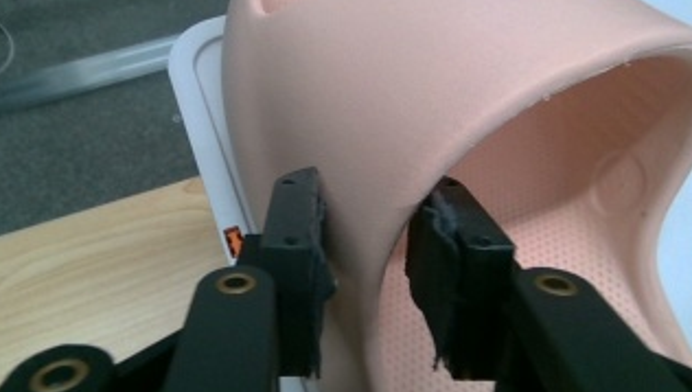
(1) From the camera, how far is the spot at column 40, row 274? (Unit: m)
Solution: 0.302 metres
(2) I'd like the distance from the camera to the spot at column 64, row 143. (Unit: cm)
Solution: 104.6 centimetres
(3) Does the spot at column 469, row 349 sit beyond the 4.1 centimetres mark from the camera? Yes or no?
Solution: yes
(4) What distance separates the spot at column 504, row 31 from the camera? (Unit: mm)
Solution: 92 millimetres
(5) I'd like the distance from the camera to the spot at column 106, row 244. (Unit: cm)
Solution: 31.4 centimetres
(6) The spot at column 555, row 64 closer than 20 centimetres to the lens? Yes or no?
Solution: yes
